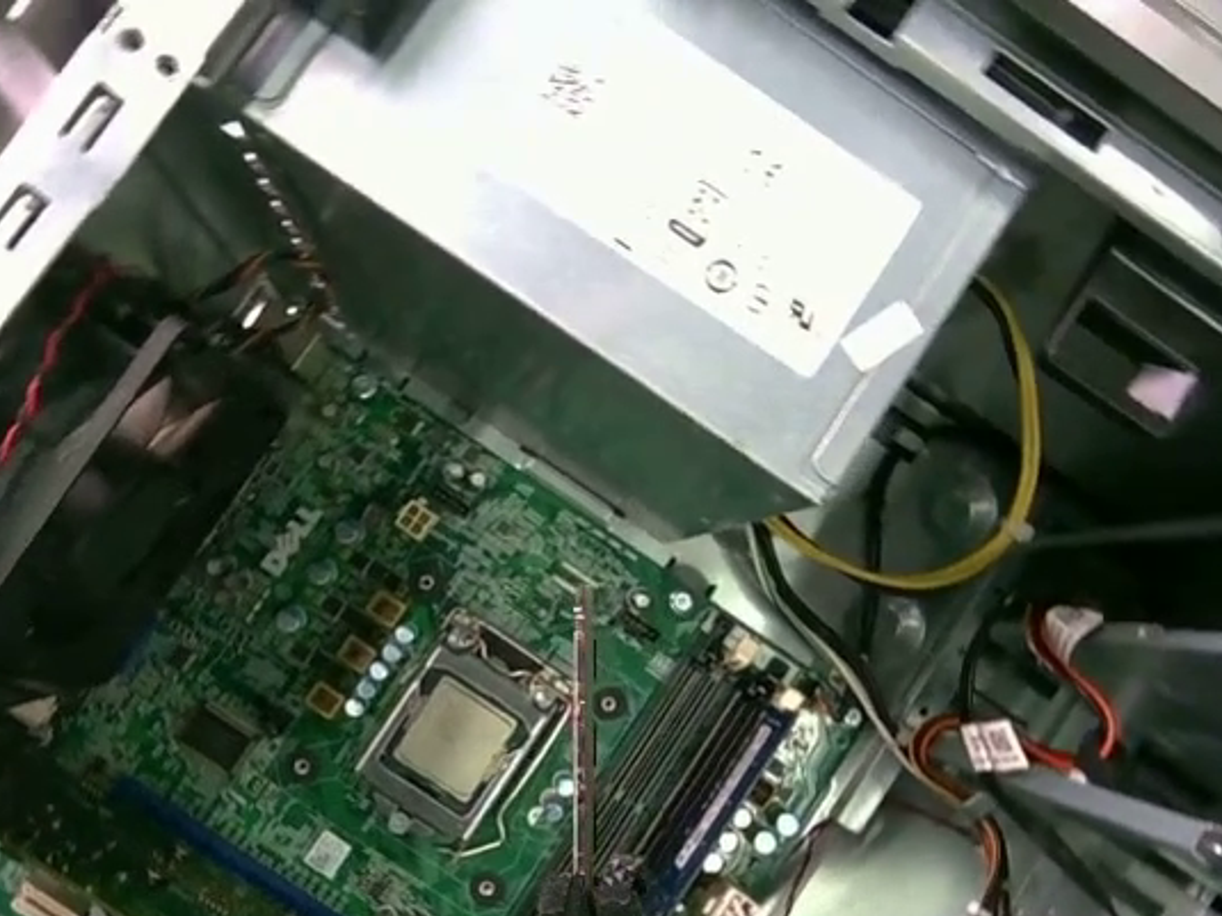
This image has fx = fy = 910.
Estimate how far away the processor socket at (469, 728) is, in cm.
30.3
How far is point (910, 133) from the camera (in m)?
0.178
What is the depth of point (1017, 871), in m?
0.285
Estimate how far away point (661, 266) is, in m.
0.174
